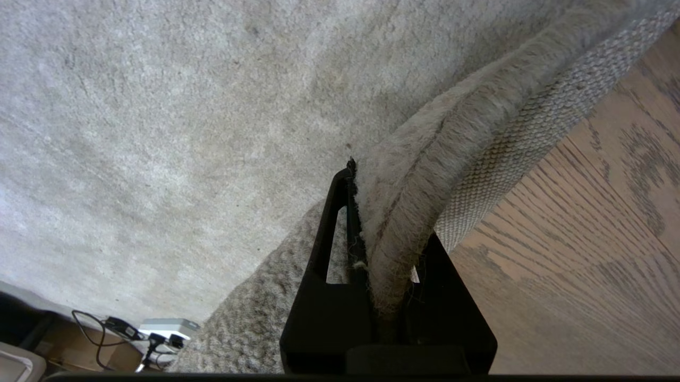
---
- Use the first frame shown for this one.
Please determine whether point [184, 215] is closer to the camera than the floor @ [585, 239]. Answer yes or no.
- no
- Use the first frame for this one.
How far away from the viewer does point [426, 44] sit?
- roughly 20 centimeters
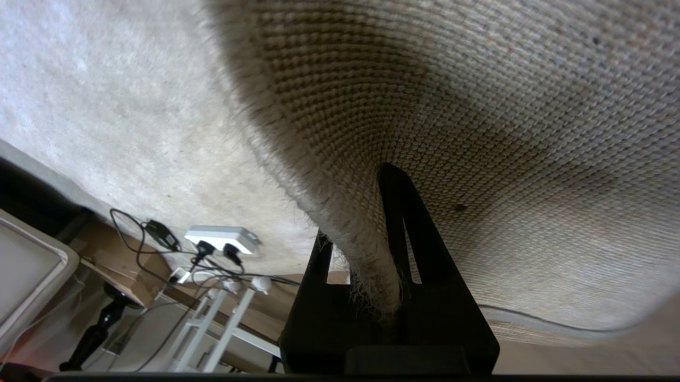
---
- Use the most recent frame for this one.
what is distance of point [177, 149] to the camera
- roughly 51 centimeters
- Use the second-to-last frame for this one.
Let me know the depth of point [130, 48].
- roughly 23 centimeters
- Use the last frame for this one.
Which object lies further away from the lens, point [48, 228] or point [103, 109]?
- point [48, 228]
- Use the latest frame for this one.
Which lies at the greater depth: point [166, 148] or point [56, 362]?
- point [56, 362]
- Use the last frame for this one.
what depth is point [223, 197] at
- roughly 59 centimeters
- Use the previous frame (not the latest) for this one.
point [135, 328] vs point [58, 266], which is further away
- point [135, 328]
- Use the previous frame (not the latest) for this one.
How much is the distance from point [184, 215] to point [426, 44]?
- roughly 32 centimeters
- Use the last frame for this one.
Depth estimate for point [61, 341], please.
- roughly 144 centimeters
